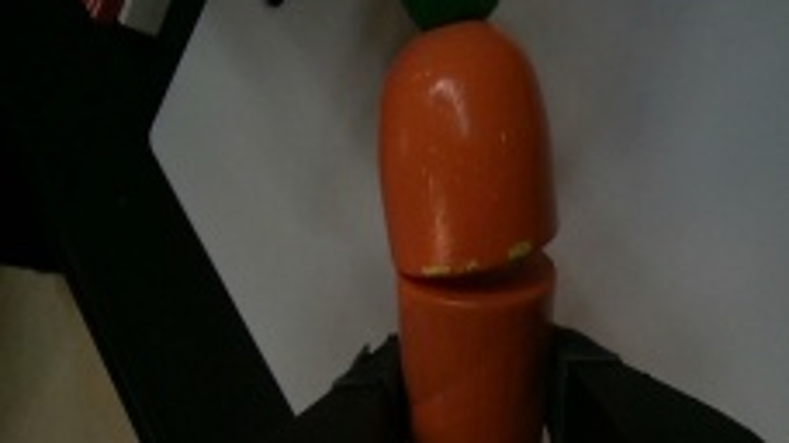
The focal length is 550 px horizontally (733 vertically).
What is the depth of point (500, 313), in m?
0.10
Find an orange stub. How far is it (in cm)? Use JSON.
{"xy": [465, 154], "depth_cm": 9.2}
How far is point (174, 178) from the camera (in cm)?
29.4
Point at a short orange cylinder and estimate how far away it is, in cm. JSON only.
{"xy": [475, 351], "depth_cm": 10.0}
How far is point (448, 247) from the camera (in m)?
0.09
